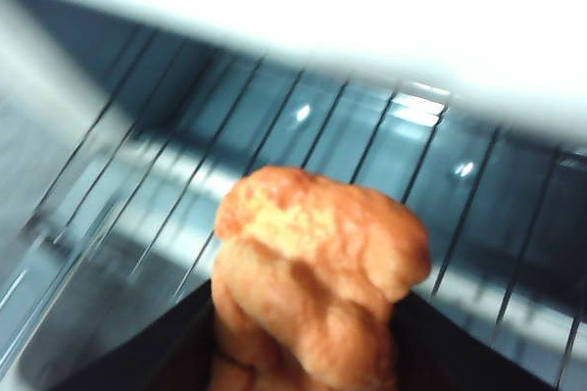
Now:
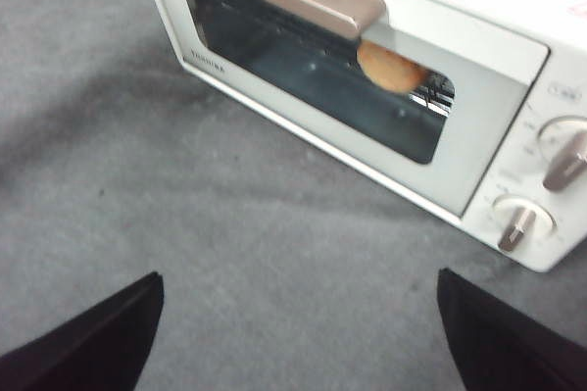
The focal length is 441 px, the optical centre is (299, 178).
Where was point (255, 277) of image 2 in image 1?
out of view
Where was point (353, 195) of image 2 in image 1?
hidden
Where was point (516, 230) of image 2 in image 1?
out of view
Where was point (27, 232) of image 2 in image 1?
out of view
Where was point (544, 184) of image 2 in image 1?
out of view
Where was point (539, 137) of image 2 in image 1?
out of view
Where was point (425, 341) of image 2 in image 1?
out of view
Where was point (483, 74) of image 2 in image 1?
out of view
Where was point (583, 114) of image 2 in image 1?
out of view
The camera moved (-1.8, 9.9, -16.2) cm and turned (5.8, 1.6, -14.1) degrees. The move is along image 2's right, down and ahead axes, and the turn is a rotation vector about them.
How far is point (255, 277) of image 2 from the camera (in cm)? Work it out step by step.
In image 1: out of view, so can't triangulate
Estimated depth ≈ 34.8 cm
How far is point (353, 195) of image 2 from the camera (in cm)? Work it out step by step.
In image 1: hidden, so can't triangulate
Estimated depth ≈ 38.2 cm
